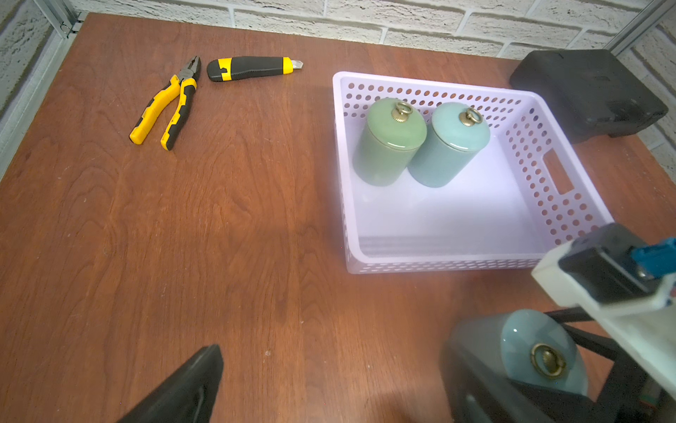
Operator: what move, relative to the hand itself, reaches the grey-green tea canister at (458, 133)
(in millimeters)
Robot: right: 161; up: 41; forward: 252
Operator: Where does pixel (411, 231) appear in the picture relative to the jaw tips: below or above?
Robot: above
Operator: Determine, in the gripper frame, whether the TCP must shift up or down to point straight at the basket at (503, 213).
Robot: down
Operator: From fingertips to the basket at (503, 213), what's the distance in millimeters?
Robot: 389
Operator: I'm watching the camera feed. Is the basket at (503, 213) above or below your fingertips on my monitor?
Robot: above
